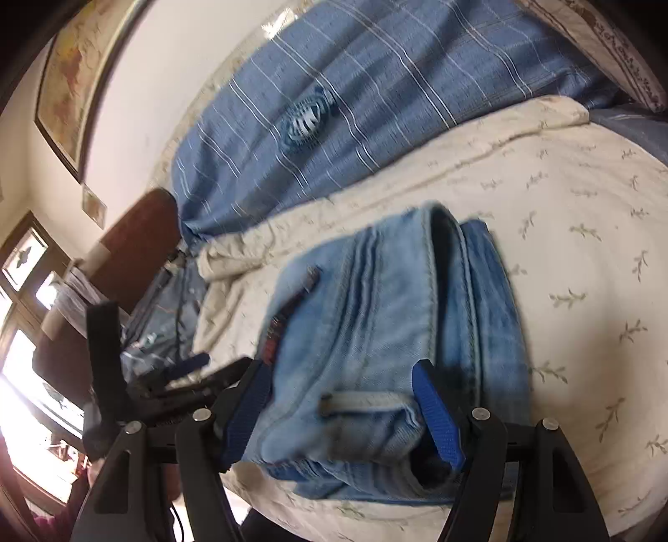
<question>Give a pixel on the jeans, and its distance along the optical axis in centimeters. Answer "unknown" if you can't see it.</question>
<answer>(388, 317), 15.0 cm</answer>
